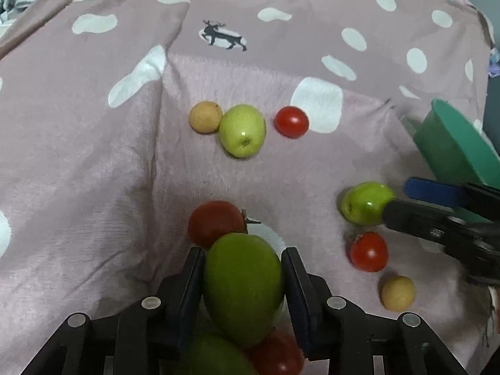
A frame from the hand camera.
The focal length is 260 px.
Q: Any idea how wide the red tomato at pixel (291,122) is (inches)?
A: Approximately 1.3 in.
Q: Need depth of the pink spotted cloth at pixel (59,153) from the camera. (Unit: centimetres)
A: Depth: 14.8 cm.
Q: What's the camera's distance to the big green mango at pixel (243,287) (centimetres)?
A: It's about 9.4 cm away.
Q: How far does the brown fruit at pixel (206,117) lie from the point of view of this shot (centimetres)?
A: The camera is 18.7 cm from the brown fruit at pixel (206,117).
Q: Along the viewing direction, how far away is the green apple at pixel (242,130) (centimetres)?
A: The camera is 17.6 cm from the green apple at pixel (242,130).
